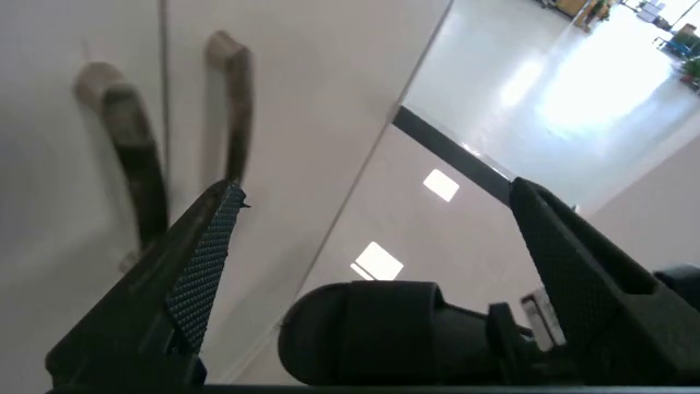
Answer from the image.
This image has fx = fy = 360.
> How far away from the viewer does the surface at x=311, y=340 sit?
Approx. 25.6 cm
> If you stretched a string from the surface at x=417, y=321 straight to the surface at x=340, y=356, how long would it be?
Approx. 5.9 cm
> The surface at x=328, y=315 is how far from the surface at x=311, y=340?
Approx. 2.1 cm
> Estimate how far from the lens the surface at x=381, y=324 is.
Approx. 25.2 cm
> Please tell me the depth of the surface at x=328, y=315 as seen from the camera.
Approx. 26.5 cm
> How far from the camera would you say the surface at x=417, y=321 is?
Approx. 25.2 cm
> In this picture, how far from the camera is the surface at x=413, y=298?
Approx. 26.3 cm
